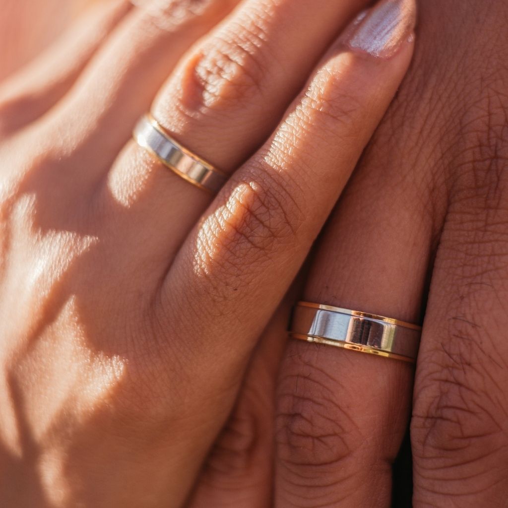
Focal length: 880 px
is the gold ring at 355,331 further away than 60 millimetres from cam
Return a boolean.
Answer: True
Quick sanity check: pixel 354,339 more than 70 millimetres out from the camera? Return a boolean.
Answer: True
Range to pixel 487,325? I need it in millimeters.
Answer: I'd say 137 millimetres.
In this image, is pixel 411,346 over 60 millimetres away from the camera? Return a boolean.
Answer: True
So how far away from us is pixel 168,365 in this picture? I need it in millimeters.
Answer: Estimated at 146 millimetres.
